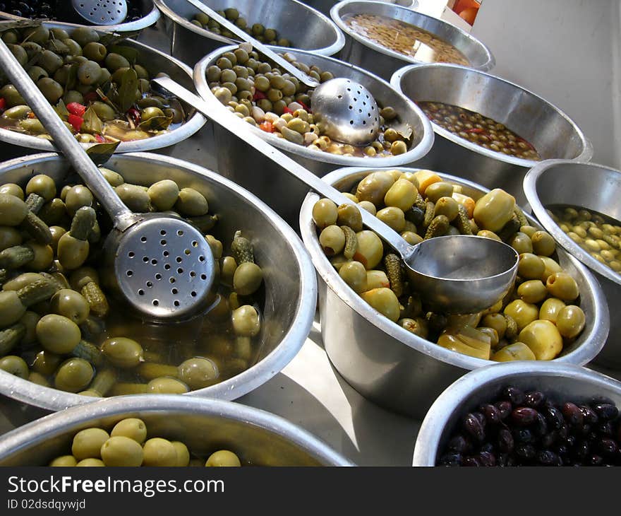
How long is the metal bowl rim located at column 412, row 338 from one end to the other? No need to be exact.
24 centimetres
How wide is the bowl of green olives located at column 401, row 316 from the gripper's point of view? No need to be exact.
24 centimetres
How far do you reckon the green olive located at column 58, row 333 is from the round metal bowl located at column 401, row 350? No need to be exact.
23 centimetres
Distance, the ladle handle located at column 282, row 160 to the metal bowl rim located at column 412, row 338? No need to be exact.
23 centimetres
